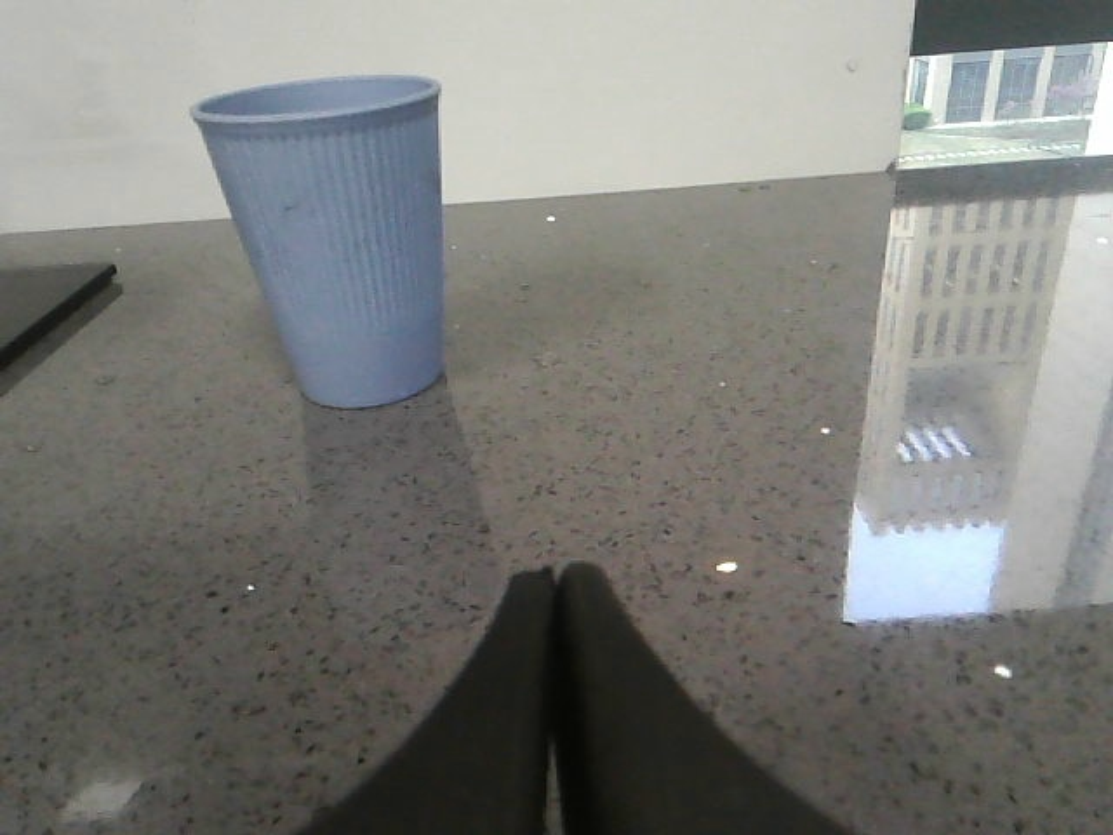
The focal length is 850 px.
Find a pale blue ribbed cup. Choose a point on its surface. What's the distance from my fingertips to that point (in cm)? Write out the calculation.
Where the fingertips would meet: pixel (568, 630), depth: about 11.7 cm
Pale blue ribbed cup: pixel (326, 164), depth: about 26.3 cm
Forward = object depth - fingertip depth = 26.3 - 11.7 = 14.6 cm
Right of the fingertips: about -7.4 cm
Down from the fingertips: about -10.4 cm
Distance = sqrt(forward^2 + right^2 + down^2) = sqrt(14.6^2 + (-7.4)^2 + (-10.4)^2) = 19.4 cm
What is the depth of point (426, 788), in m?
0.066
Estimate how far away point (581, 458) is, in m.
0.277
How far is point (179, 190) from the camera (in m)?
0.558
